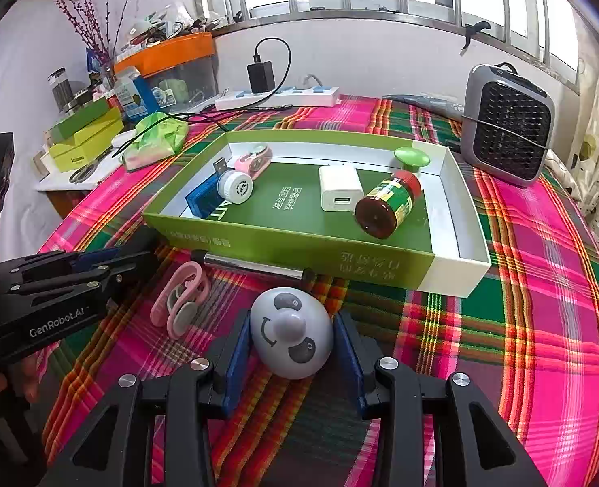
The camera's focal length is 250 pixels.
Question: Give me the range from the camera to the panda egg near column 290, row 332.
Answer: About 99 millimetres from the camera.

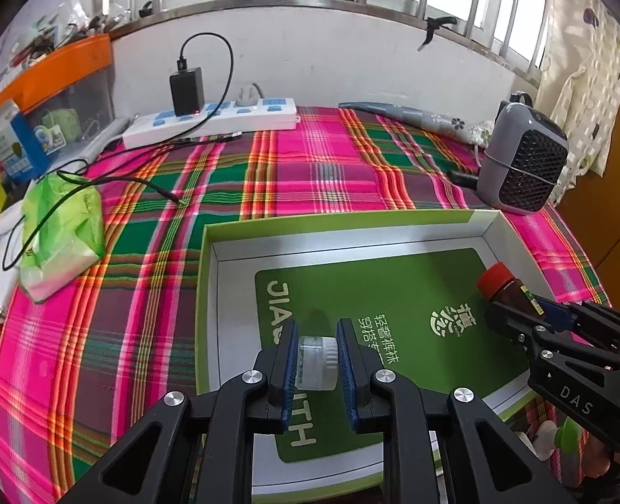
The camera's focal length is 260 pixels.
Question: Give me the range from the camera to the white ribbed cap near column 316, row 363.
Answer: About 104 millimetres from the camera.

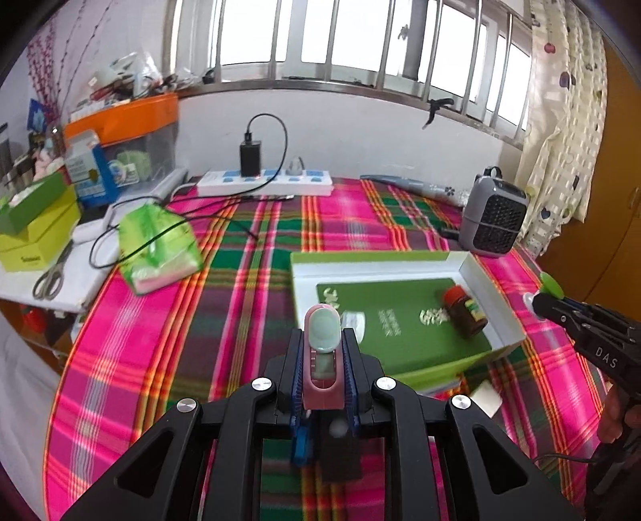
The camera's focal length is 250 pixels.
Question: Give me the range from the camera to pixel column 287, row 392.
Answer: About 72 millimetres from the camera.

